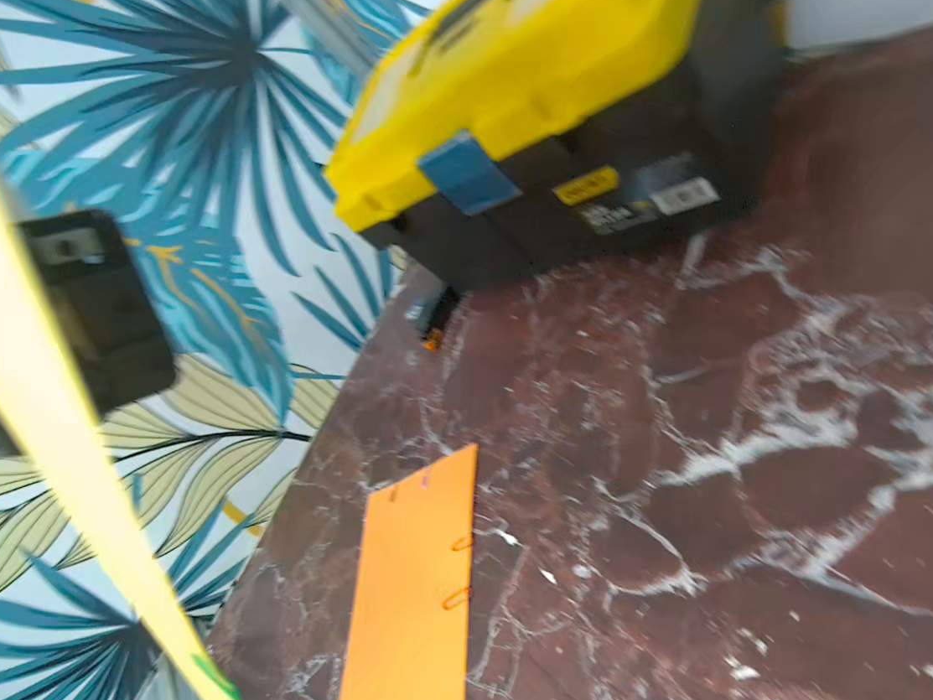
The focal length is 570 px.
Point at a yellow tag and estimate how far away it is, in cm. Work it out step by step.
Pixel: (588, 186)
Endpoints: (559, 198), (618, 174)
Size in pixels = sqrt((618 - 559)^2 + (198 - 174)^2) = 64 px
Physical size ≈ 4.8 cm
Distance = focal length * physical size / size in pixels = 570 * 4.8 / 64 = 42.8 cm
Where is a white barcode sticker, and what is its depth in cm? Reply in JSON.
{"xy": [694, 194], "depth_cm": 38.8}
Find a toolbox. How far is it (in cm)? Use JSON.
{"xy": [560, 127], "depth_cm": 35.4}
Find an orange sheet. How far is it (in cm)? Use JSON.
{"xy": [403, 686], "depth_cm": 43.8}
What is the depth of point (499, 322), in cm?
56.1
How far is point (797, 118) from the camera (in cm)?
40.8
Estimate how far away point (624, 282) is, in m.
0.461
